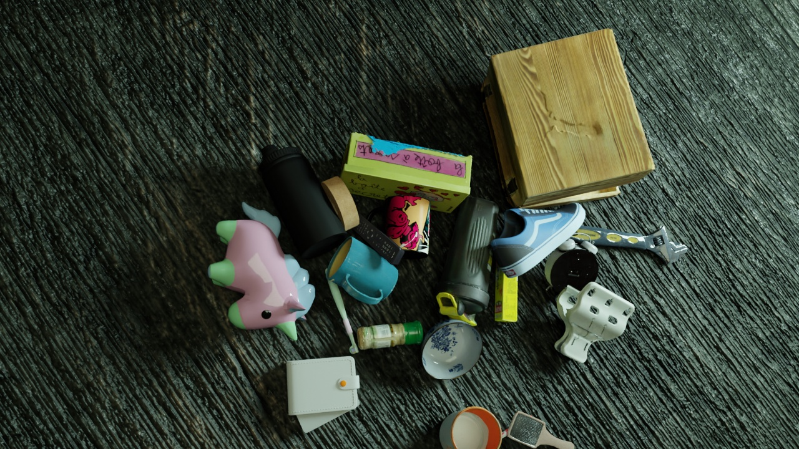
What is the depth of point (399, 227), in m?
0.978
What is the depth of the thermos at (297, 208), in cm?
97.6
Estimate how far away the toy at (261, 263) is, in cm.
94.0
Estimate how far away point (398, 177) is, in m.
0.975
